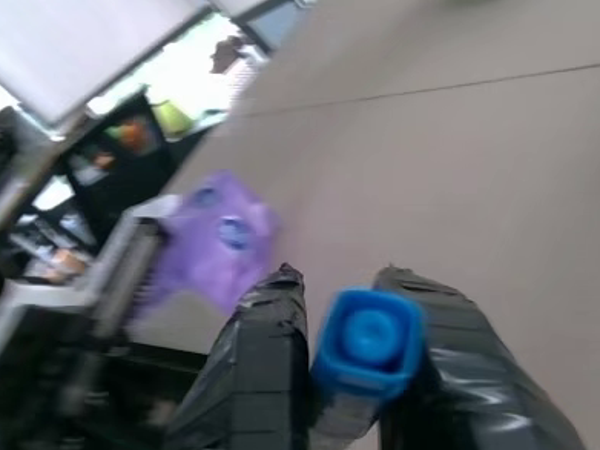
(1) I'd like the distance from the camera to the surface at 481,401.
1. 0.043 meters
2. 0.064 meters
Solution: 2. 0.064 meters
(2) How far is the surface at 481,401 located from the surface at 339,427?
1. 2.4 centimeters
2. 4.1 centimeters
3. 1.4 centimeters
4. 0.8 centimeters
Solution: 1. 2.4 centimeters
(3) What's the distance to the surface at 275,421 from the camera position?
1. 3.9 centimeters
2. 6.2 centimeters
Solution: 2. 6.2 centimeters
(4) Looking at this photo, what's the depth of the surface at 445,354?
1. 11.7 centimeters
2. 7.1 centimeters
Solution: 2. 7.1 centimeters
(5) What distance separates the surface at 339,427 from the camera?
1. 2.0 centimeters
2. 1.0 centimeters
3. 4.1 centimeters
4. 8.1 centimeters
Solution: 4. 8.1 centimeters
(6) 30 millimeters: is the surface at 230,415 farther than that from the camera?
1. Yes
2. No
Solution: 1. Yes
